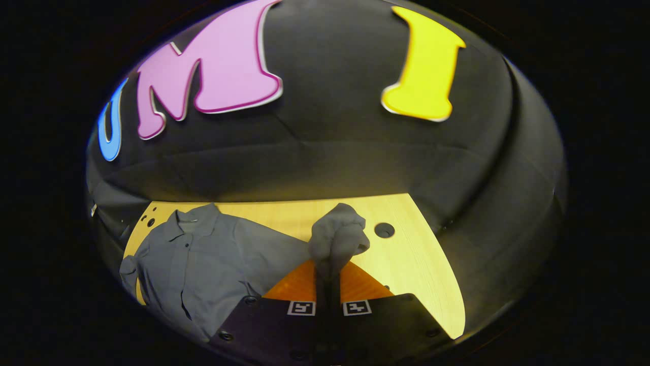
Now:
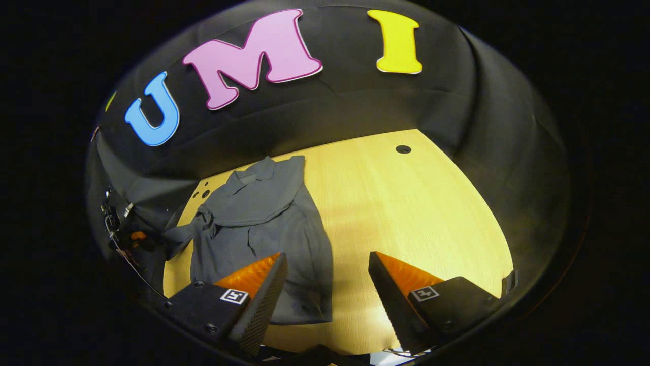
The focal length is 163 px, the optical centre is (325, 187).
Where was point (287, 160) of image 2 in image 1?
[231, 216]
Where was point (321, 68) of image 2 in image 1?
[278, 93]
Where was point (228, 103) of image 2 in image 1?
[156, 134]
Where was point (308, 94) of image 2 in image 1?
[256, 136]
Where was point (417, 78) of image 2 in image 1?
[435, 127]
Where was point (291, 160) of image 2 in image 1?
[234, 219]
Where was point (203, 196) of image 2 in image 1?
[148, 224]
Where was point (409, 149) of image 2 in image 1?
[392, 231]
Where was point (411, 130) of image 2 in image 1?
[400, 196]
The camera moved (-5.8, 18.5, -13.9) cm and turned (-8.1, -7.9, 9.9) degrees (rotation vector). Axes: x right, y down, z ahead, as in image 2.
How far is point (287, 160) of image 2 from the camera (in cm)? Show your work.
Same point in image 1: (231, 216)
Lens distortion: too large to triangulate
Depth ≈ 59.2 cm
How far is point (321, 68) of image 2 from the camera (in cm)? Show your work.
Same point in image 1: (278, 93)
Lens distortion: too large to triangulate
Depth ≈ 32.9 cm
